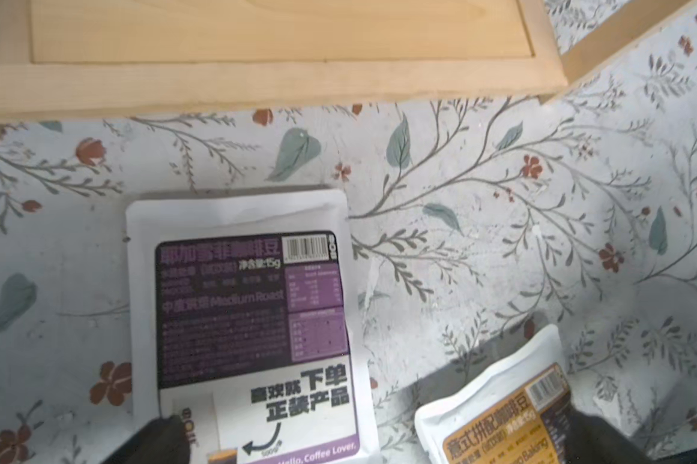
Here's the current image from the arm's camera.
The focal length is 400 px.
You're trying to reach the purple bag at (250,334). Move left or right?

left

distance camera the purple bag at (250,334)
(in inches) Just the number.

6.7

